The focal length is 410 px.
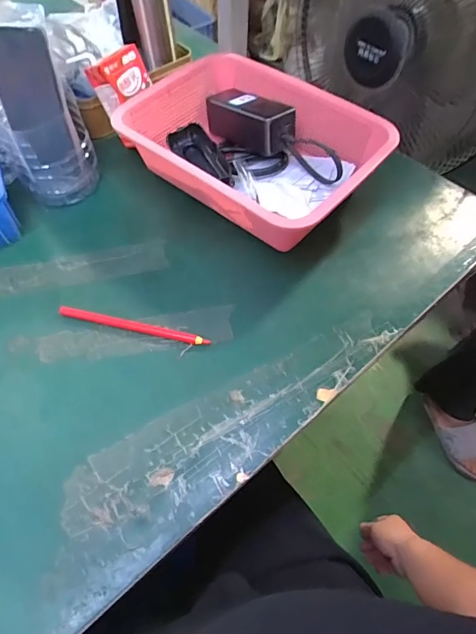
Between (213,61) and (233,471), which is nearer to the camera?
(233,471)

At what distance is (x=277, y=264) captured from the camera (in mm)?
483

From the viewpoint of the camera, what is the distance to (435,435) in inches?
43.28

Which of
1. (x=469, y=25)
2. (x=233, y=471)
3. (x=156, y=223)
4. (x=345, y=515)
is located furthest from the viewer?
(x=345, y=515)

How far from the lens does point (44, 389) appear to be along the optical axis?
40.8 centimetres

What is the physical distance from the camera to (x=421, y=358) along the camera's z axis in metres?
1.364

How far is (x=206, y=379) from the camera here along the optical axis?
1.347 ft

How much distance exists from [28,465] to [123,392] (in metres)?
0.105

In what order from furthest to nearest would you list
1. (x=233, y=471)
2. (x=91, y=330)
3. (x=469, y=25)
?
(x=469, y=25), (x=91, y=330), (x=233, y=471)

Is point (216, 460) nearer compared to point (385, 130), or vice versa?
point (216, 460)

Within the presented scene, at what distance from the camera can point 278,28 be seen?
1.761 m

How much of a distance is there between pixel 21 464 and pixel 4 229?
270mm

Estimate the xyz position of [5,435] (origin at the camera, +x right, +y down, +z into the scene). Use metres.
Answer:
(-0.218, 0.111, 0.389)

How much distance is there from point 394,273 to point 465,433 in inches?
33.85

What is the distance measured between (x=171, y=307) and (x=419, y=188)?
1.211 ft

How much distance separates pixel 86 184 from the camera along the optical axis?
0.544 metres

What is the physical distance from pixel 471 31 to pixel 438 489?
963 millimetres

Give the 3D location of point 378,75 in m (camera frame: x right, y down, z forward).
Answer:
(0.201, -0.346, 0.595)

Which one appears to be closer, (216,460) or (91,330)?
(216,460)

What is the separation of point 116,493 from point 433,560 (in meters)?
0.387

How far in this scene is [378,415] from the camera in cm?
113.0

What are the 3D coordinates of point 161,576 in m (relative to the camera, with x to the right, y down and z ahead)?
(-0.095, 0.322, 0.515)

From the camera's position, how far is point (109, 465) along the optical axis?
1.207 feet
